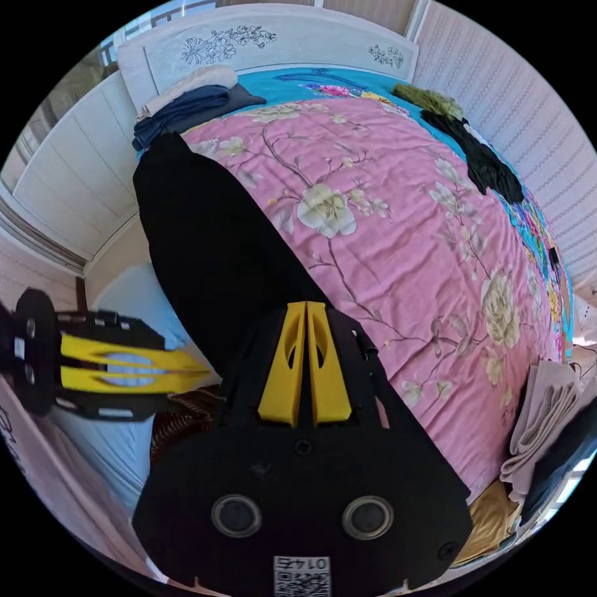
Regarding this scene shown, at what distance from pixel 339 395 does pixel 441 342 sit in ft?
0.78

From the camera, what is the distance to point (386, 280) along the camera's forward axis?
22.0 centimetres

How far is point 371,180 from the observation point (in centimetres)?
26.2

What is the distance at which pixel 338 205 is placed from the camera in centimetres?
24.0

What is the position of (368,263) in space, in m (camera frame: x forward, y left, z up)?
(0.223, -0.090, 0.046)

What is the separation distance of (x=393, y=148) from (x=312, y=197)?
0.28 meters

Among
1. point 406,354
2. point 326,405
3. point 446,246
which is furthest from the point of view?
point 446,246

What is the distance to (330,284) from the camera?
21.4 cm

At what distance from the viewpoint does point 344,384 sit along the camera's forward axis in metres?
0.07

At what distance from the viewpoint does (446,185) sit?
11.35 inches

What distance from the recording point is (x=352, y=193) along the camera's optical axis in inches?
9.72

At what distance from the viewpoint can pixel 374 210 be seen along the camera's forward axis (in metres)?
0.24

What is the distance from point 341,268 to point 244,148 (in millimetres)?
291

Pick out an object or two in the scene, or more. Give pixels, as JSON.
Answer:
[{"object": "headboard", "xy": [284, 38]}]

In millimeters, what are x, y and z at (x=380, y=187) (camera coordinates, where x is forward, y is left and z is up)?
(259, -137, 188)

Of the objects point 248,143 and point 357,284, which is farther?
point 248,143

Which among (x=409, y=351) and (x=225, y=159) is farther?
(x=225, y=159)

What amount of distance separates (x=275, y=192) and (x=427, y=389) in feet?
1.15
